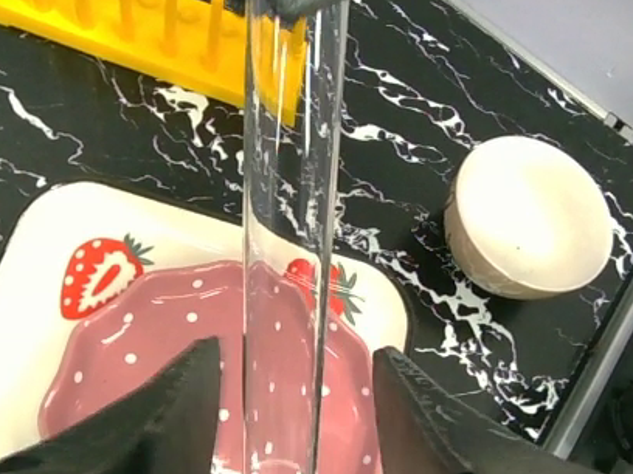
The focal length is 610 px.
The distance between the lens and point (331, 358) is 38 centimeters.
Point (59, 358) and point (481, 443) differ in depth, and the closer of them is point (481, 443).
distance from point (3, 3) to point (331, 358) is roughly 35 centimeters
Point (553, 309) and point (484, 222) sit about 9 centimeters from each other.
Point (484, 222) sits 44 centimeters from the camera.
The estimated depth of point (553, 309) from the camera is 46 centimeters.
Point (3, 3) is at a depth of 44 centimeters.
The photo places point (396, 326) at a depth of 40 centimeters.
